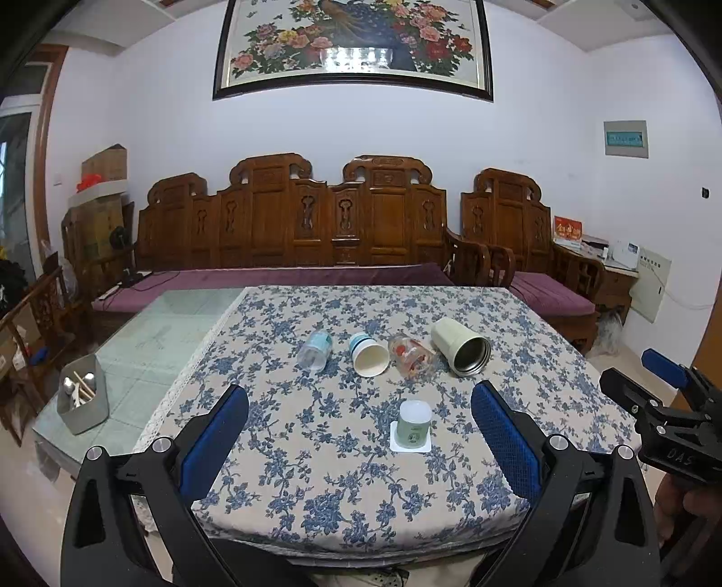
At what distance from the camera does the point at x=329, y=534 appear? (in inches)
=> It's 9.8 in away.
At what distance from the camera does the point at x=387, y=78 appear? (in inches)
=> It's 49.7 in away.
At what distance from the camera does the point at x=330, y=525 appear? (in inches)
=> It's 10.2 in away.
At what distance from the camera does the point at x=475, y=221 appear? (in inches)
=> It's 61.5 in away.
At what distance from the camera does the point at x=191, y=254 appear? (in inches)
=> It's 60.7 in away.
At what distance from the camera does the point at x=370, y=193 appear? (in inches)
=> It's 59.7 in away.
